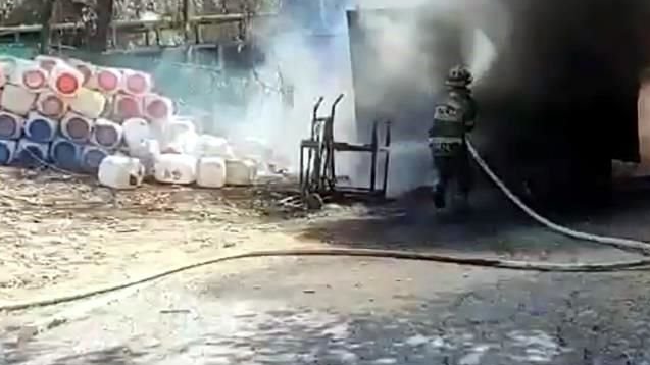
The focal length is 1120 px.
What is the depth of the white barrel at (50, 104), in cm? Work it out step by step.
Opposite edges: (34, 104), (65, 104)
Physical size ~ 36.8 cm
Size in the image = 65 - 34 = 31 px
Distance from the camera = focal length * physical size / size in the image = 1120 * 36.8 / 31 = 1329.5 cm
